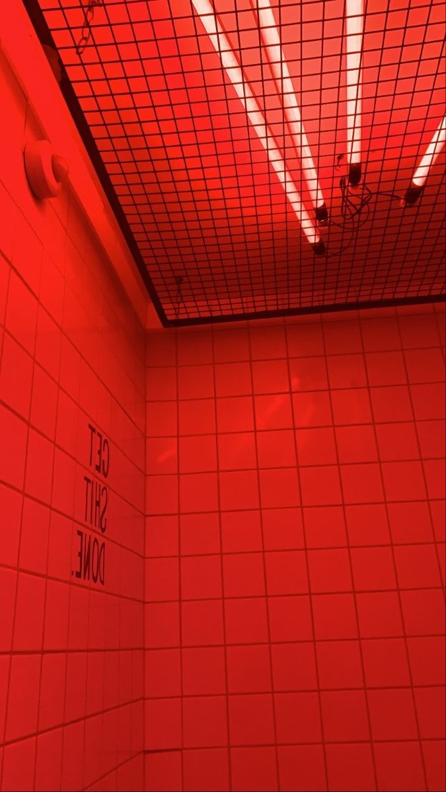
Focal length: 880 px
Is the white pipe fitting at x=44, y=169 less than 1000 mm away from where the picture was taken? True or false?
false
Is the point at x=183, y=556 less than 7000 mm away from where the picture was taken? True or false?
true
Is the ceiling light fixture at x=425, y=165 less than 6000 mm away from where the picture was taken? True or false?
true
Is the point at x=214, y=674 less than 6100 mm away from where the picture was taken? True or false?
true
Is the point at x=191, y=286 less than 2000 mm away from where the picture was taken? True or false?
false
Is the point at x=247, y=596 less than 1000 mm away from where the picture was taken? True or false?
false
